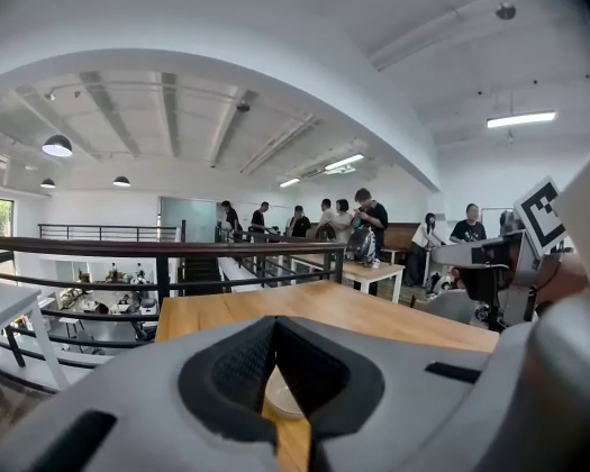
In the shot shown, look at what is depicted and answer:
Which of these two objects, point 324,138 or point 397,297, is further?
point 324,138

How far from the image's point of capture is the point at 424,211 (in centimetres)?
368.2

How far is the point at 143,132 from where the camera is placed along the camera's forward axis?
308.4 cm

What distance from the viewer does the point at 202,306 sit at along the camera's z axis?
0.61 metres

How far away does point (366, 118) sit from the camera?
1.49 meters

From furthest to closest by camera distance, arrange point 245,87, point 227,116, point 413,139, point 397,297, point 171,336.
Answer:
point 227,116 → point 413,139 → point 397,297 → point 245,87 → point 171,336

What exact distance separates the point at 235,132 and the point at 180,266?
13.892 feet

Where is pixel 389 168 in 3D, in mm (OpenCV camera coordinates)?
(2797, -1952, 4516)

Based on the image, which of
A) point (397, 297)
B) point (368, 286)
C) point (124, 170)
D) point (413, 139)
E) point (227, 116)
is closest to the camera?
point (368, 286)

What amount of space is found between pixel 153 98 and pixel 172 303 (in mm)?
4152

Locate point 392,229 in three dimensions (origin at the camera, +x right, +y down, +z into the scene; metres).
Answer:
(2.669, -0.158, 4.376)

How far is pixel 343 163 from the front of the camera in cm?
408.3

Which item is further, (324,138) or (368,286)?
(324,138)

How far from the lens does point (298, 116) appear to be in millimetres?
3159

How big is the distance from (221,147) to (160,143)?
2.03 meters

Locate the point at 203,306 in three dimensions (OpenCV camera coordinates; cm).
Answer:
(-37.0, 29.7, 61.0)

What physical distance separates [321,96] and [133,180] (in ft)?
21.02

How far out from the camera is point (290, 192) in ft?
21.83

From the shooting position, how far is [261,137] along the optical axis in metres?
4.18

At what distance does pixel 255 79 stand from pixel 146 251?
1294 millimetres

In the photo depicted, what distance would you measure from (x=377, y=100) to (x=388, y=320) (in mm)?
2322

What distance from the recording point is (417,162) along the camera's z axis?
2.29 m
